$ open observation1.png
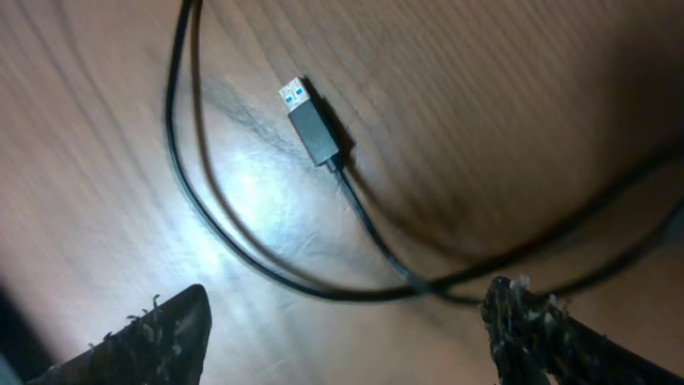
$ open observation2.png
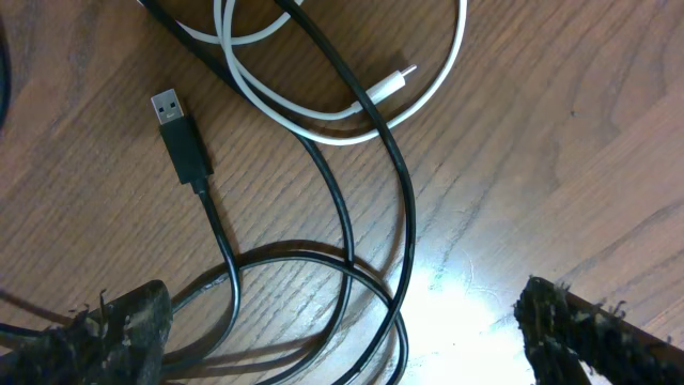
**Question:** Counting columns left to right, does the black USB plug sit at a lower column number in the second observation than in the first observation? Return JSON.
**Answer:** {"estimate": "yes"}

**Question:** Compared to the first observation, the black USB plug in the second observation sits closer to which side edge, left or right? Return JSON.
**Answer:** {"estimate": "left"}

